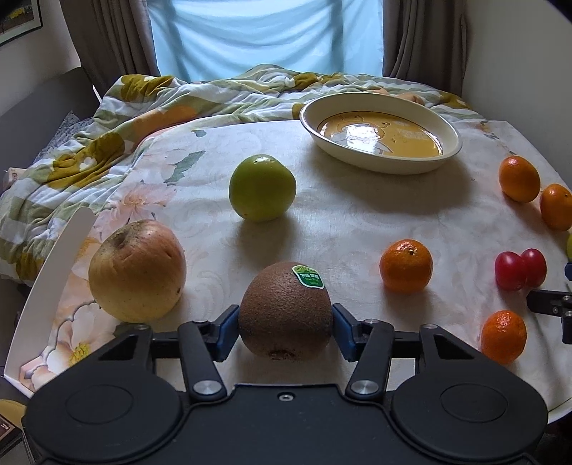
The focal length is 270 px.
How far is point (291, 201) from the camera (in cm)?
21.4
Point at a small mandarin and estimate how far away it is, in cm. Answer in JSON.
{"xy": [405, 267], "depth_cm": 15.3}
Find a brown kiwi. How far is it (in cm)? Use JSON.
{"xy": [286, 310], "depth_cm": 12.2}
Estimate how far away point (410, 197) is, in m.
0.229
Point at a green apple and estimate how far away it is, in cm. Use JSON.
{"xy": [262, 187], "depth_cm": 19.4}
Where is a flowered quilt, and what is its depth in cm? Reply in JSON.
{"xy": [107, 142], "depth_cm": 71.7}
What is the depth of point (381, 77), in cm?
103.4
